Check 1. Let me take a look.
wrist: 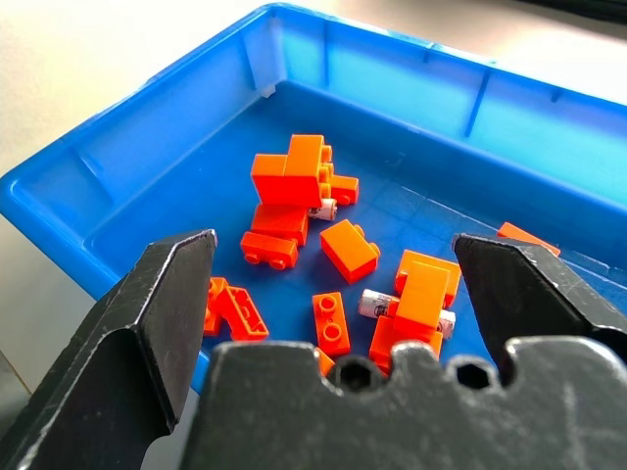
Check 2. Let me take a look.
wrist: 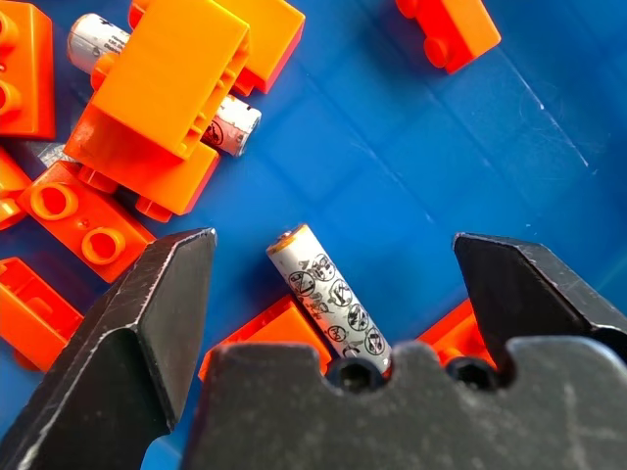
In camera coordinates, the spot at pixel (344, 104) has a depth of 0.12 m.
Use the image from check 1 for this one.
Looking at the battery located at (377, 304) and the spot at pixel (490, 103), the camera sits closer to the battery located at (377, 304).
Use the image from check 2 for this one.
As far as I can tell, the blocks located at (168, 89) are 0.08 m from the camera.
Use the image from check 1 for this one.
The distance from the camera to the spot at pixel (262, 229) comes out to 0.22 m.
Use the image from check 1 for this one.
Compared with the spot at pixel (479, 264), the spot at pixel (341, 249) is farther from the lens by 0.12 m.
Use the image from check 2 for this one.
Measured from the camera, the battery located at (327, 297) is 0.11 m away.
